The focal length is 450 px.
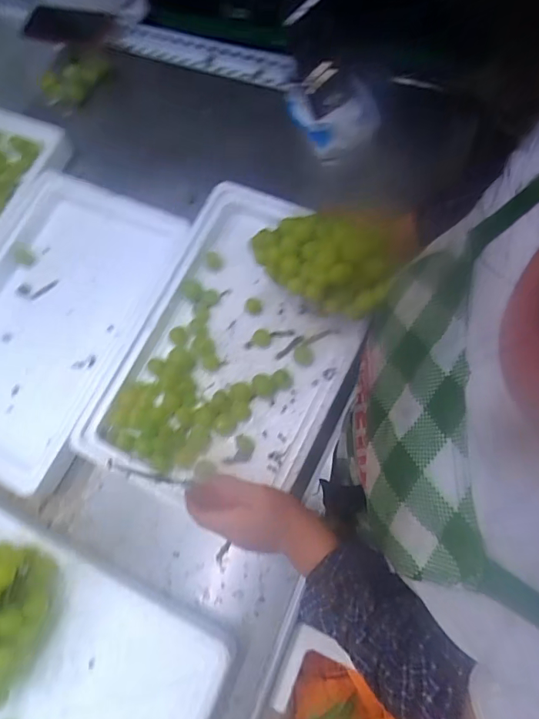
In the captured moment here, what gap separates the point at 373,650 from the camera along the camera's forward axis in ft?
1.303

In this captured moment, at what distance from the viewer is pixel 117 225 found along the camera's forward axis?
2.324 feet

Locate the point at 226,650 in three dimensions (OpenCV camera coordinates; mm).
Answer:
(-47, 324, 503)

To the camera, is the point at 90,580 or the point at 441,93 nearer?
the point at 90,580

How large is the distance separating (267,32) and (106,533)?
0.810 m

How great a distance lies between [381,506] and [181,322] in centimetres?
41.2

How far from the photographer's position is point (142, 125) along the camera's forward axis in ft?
2.683

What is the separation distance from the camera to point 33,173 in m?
0.762

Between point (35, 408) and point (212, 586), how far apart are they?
35.7 centimetres

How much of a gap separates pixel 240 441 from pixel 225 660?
24.3 cm

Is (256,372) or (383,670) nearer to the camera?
(383,670)

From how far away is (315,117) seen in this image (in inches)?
28.01

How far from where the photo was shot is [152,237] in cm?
68.4

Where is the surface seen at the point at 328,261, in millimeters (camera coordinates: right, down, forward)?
(64, -106, 491)

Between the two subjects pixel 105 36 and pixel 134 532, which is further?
pixel 105 36

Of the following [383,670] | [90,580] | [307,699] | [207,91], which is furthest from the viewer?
[207,91]

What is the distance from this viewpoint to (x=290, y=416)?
595mm

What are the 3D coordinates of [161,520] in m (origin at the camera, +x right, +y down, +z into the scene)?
(-0.140, 0.209, 0.588)

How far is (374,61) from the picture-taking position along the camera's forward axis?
693mm

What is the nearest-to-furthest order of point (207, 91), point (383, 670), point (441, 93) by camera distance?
point (383, 670) < point (441, 93) < point (207, 91)

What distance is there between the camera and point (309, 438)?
551 millimetres

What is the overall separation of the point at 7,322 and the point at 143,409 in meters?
0.280

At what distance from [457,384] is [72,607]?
0.529 metres
